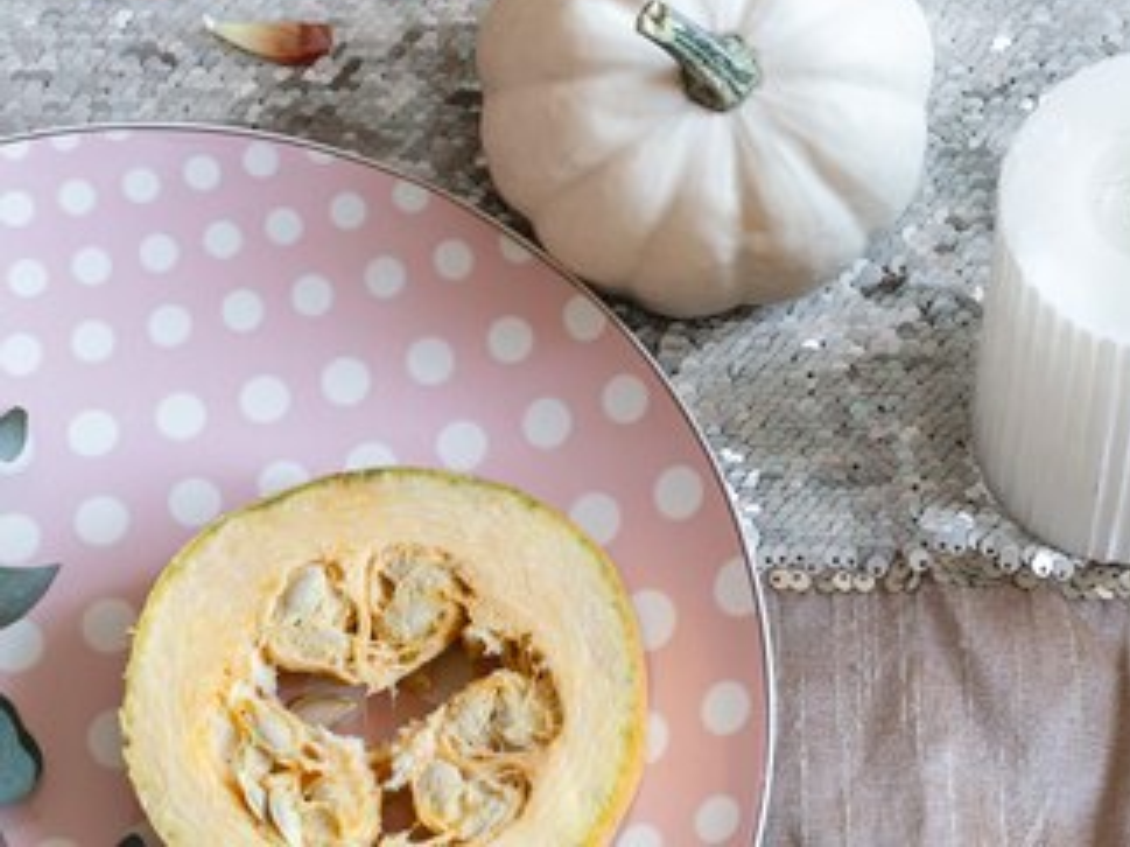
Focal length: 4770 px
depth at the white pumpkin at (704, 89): 41.0 in
